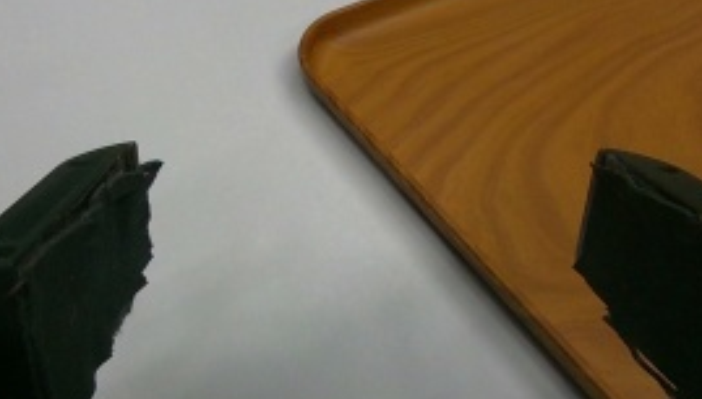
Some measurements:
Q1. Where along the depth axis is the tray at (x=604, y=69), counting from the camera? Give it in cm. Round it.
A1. 26 cm

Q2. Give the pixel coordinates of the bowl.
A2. No bowl in view, so I can't say.

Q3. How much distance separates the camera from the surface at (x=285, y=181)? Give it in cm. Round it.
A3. 21 cm

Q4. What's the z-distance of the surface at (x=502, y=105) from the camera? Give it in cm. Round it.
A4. 24 cm

